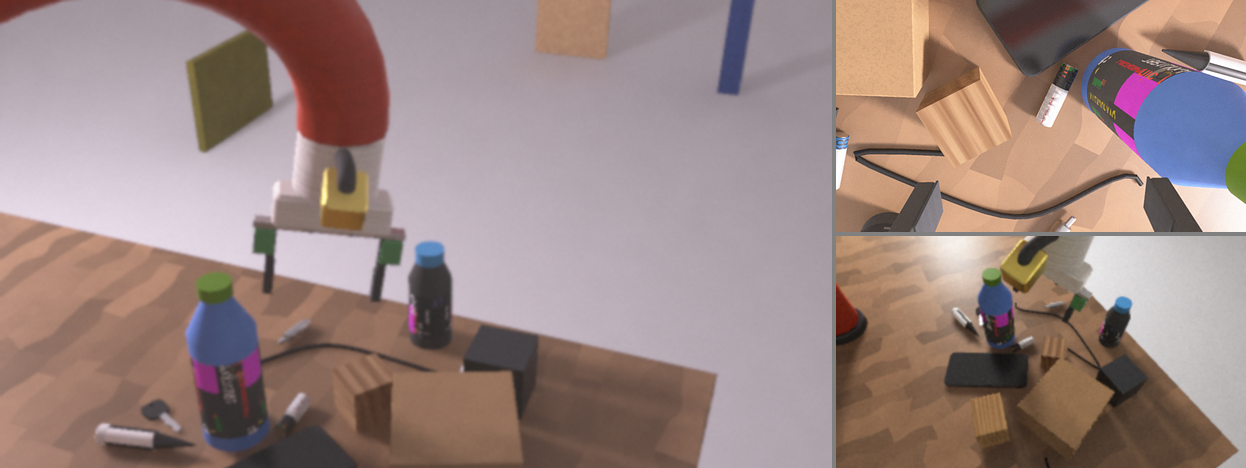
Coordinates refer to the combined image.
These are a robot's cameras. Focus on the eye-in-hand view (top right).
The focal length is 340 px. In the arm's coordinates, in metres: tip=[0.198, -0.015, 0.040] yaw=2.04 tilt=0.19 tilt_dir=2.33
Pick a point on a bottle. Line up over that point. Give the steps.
Bottle: pixel (1172, 117)
Spot straight below the gripper: (1010, 102)
Offset right in the picture ~ 0.065 m
Offset up in the picture ~ 0.023 m, after correcting for the viewing angle (in raw pixels, the point is below the landing spot)
Picture right, in the arm's axes = (cos(yaw), sin(yaw)) = (cos(2.04), sin(2.04)) = (-0.452, 0.892)
Picture up, in the arm's axes = (-sin(yaw), cos(yaw)) = (-0.892, -0.452)
Move = offset right * picture right + offset up * picture up = 0.065 * (-0.452, 0.892) + 0.023 * (-0.892, -0.452) = (-0.050, 0.048) m
Goal = tip + move = (0.198, -0.015) + (-0.050, 0.048) = (0.148, 0.033) m
Distance to move = sqrt((-0.050)**2 + 0.048**2) = 0.069 m
Lined up already (within 0.02 m)? 0.069 >= 0.02, so no
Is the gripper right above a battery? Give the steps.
Battery: pixel (1056, 95)
Spot straight below the gripper: (1010, 102)
Offset right in the picture ~ 0.035 m
Offset up in the picture ~ 0.007 m
Picture right, in the arm's axes = (cos(yaw), sin(yaw)) = (cos(2.04), sin(2.04)) = (-0.452, 0.892)
Picture up, in the arm's axes = (-sin(yaw), cos(yaw)) = (-0.892, -0.452)
Move = offset right * picture right + offset up * picture up = 0.035 * (-0.452, 0.892) + 0.007 * (-0.892, -0.452) = (-0.022, 0.028) m
Goal = tip + move = (0.198, -0.015) + (-0.022, 0.028) = (0.176, 0.013) m
Distance to move = sqrt((-0.022)**2 + 0.028**2) = 0.036 m
Lined up (within 0.02 m)? 0.036 >= 0.02, so no
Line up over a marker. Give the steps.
Marker: pixel (1212, 63)
Spot straight below the gripper: (1010, 102)
Offset right in the picture ~ 0.161 m
Offset up in the picture ~ 0.025 m
Picture right, in the arm's axes = (cos(yaw), sin(yaw)) = (cos(2.04), sin(2.04)) = (-0.452, 0.892)
Picture up, in the arm's axes = (-sin(yaw), cos(yaw)) = (-0.892, -0.452)
Move = offset right * picture right + offset up * picture up = 0.161 * (-0.452, 0.892) + 0.025 * (-0.892, -0.452) = (-0.095, 0.132) m
Goal = tip + move = (0.198, -0.015) + (-0.095, 0.132) = (0.103, 0.117) m
Distance to move = sqrt((-0.095)**2 + 0.132**2) = 0.163 m
Lined up already (within 0.02 m)? 0.163 >= 0.02, so no
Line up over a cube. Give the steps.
Cube: pixel (965, 117)
Spot straight below the gripper: (1010, 102)
Offset right in the picture ~ -0.034 m
Offset up in the picture ~ 0.006 m, after correcting for the viewing angle (in raw pixels, the point is below the landing spot)
Picture right, in the arm's axes = (cos(yaw), sin(yaw)) = (cos(2.04), sin(2.04)) = (-0.452, 0.892)
Picture up, in the arm's axes = (-sin(yaw), cos(yaw)) = (-0.892, -0.452)
Move = offset right * picture right + offset up * picture up = -0.034 * (-0.452, 0.892) + 0.006 * (-0.892, -0.452) = (0.010, -0.033) m
Goal = tip + move = (0.198, -0.015) + (0.010, -0.033) = (0.208, -0.048) m
Distance to move = sqrt(0.010**2 + (-0.033)**2) = 0.034 m
Lined up already (within 0.02 m)? 0.034 >= 0.02, so no
